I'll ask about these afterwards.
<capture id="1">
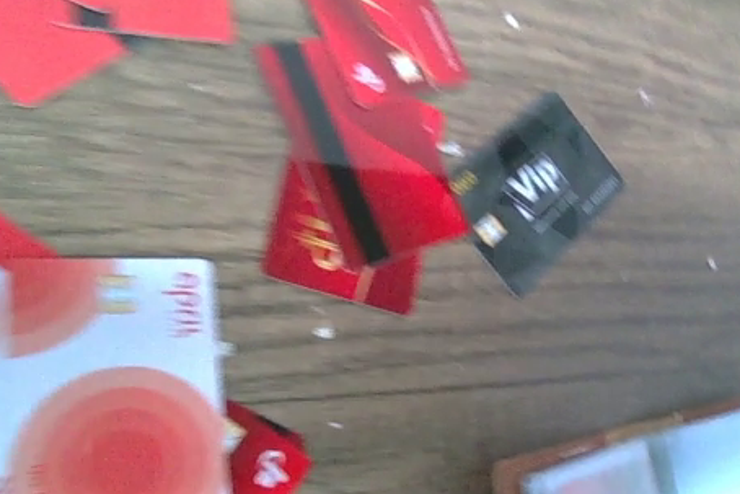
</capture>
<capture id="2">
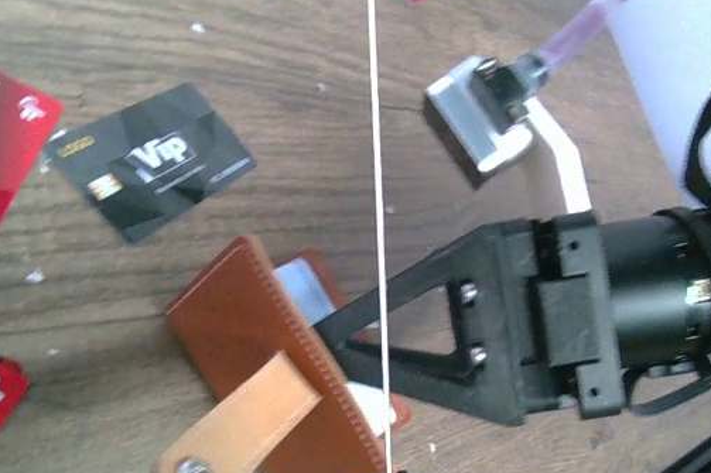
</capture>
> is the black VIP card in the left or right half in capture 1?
Right
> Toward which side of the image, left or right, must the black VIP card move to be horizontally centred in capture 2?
Right
